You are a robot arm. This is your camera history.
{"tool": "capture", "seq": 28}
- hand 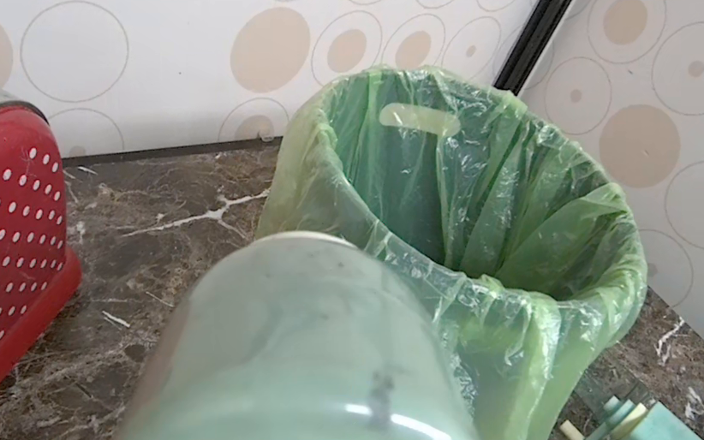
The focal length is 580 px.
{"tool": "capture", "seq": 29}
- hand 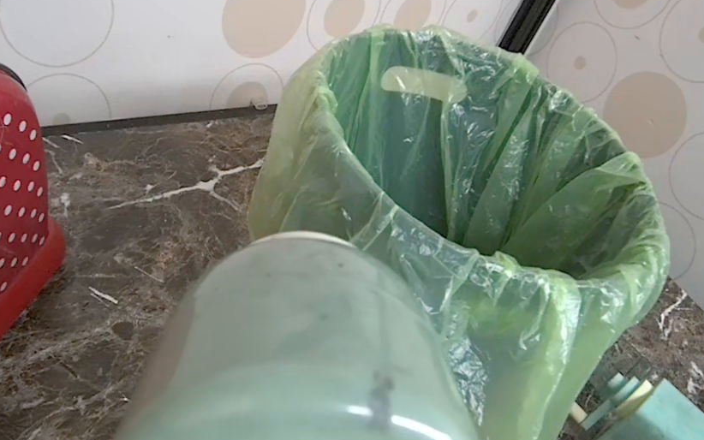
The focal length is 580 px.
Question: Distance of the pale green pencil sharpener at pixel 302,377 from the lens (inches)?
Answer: approximately 2.9 inches

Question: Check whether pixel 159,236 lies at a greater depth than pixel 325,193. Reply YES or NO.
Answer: YES

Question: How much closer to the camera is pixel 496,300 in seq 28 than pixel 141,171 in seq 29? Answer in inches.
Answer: 11.3 inches

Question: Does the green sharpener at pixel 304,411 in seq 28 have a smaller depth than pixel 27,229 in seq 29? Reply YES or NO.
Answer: YES

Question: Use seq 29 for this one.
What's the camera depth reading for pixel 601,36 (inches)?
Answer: approximately 32.5 inches

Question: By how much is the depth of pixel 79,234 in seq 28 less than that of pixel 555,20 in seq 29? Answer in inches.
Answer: 14.2 inches

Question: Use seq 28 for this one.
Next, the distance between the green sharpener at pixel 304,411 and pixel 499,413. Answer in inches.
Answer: approximately 8.6 inches

